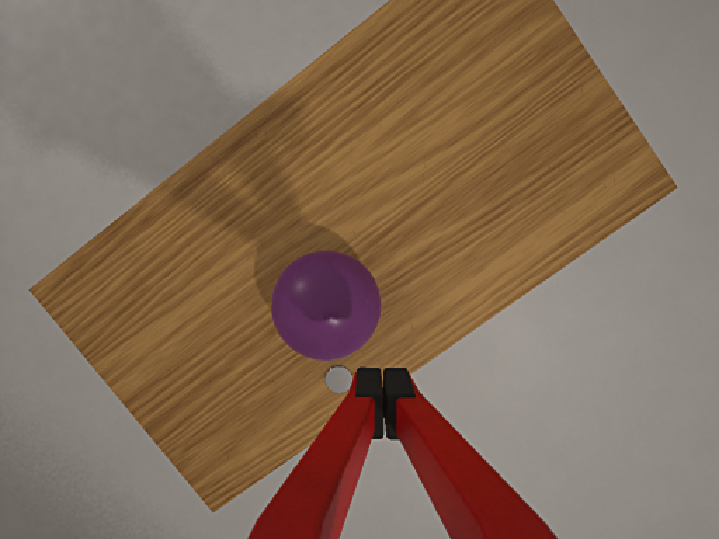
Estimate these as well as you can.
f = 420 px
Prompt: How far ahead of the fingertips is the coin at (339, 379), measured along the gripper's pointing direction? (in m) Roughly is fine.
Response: 0.12 m

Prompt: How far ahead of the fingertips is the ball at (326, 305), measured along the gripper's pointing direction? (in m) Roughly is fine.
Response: 0.06 m

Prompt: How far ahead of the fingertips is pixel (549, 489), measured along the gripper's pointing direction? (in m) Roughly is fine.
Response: 0.12 m

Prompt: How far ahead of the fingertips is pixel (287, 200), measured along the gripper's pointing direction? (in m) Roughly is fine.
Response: 0.12 m

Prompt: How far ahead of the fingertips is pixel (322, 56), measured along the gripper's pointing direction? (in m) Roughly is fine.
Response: 0.12 m

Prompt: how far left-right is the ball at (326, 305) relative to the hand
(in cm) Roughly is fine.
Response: 3 cm to the left

